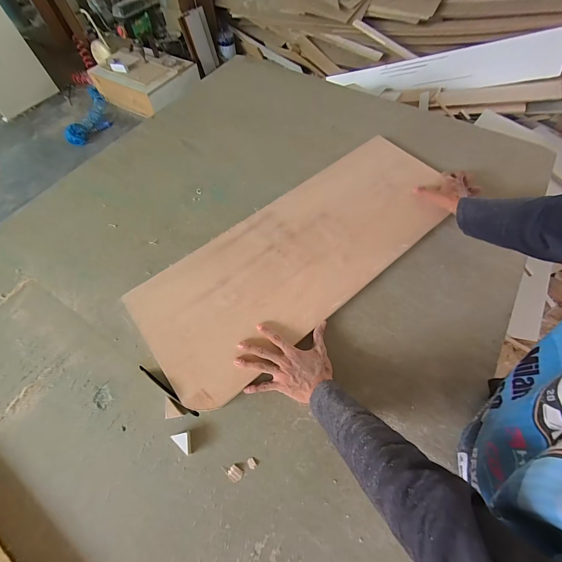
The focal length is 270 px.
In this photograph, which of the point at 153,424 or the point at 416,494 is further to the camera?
the point at 153,424

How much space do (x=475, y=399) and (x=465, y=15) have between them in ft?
6.727

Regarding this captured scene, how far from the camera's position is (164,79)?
81.49 inches

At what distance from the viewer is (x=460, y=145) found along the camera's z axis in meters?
0.810

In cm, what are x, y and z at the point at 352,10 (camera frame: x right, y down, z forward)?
(43.5, -163.9, 157.7)

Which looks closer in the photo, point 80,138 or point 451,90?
point 451,90

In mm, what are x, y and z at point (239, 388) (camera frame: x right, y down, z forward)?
(-79, 205, 511)

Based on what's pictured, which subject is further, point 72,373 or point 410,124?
point 410,124

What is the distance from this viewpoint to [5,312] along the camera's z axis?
602 mm

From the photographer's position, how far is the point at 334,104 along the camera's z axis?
0.910 metres

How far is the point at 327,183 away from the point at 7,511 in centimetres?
90.0

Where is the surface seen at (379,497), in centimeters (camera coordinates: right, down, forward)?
(10.9, 23.8, 29.4)

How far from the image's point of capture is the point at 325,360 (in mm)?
510

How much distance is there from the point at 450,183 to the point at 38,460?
1.025m

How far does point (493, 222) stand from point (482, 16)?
1772 millimetres

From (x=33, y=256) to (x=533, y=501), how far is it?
984 millimetres

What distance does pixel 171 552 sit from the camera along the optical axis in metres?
0.411

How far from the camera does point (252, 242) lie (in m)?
0.654

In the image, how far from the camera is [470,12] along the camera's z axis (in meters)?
1.430

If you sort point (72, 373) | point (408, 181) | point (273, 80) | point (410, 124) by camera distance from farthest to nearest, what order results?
point (273, 80) → point (410, 124) → point (408, 181) → point (72, 373)

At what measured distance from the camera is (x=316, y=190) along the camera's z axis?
2.311ft

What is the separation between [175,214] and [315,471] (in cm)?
66.5

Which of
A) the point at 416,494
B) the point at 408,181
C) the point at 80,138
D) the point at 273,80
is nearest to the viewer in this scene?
the point at 416,494
